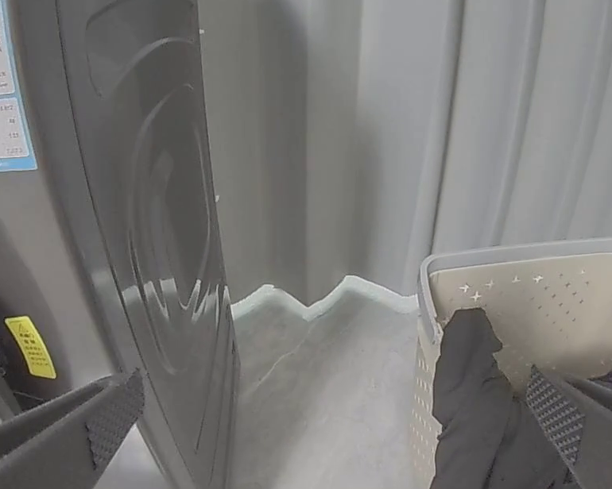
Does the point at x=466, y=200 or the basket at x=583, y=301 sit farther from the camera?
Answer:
point at x=466, y=200
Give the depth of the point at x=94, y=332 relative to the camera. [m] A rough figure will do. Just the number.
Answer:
0.24
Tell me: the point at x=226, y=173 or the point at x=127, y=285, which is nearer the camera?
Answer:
point at x=127, y=285
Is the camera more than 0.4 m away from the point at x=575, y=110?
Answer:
Yes.
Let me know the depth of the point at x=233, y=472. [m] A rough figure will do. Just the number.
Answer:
0.65
